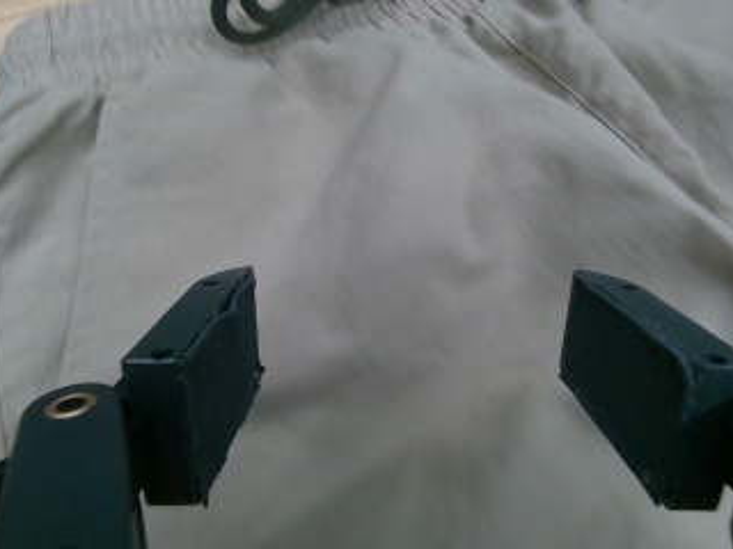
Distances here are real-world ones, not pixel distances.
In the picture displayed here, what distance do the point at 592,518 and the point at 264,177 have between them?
14.2 centimetres

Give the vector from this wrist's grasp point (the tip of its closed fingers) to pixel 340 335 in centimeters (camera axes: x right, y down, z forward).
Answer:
(-1.6, 1.0, 2.8)

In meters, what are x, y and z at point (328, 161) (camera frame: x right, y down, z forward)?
(-0.014, -0.041, 0.181)

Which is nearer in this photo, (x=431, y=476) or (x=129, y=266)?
(x=431, y=476)

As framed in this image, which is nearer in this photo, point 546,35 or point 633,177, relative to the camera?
point 633,177

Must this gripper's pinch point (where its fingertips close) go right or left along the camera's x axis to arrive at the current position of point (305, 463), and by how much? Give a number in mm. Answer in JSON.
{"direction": "left", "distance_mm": 23}

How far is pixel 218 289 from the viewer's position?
0.282 ft

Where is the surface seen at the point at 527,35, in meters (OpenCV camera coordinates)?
(0.070, -0.105, 0.217)

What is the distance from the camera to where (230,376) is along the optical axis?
3.21 inches

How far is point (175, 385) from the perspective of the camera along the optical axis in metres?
0.065

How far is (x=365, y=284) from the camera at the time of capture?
0.153 meters

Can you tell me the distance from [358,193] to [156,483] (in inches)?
4.77

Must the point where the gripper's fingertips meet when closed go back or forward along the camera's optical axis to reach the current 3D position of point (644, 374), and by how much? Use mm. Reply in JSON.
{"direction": "back", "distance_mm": 39}

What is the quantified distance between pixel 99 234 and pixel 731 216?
0.704 ft

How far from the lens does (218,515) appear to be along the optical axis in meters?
0.109

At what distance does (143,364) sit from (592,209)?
155mm

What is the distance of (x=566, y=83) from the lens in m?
0.206

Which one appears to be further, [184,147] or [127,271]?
[184,147]

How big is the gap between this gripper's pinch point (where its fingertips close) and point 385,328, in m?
0.031

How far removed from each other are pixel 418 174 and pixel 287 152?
49 mm

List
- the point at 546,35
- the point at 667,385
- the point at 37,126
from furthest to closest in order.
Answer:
the point at 546,35 > the point at 37,126 > the point at 667,385

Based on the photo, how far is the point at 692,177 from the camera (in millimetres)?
181

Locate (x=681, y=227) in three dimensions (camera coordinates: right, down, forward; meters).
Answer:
(0.105, -0.016, 0.165)

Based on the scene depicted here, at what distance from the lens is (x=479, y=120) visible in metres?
0.192

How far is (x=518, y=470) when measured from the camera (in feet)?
0.384

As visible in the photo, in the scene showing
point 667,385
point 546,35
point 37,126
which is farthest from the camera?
point 546,35

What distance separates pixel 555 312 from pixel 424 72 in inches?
4.43
